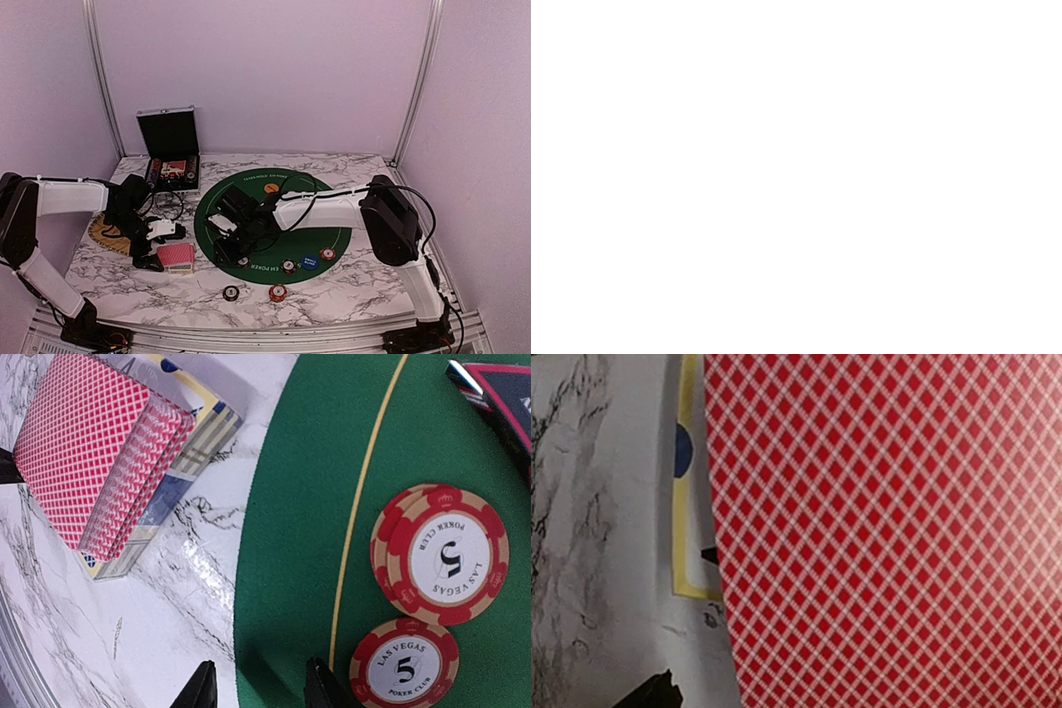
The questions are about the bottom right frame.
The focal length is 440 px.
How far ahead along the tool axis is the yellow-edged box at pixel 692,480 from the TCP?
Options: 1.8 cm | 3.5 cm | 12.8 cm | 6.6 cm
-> 1.8 cm
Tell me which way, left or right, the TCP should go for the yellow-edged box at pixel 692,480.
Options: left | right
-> left
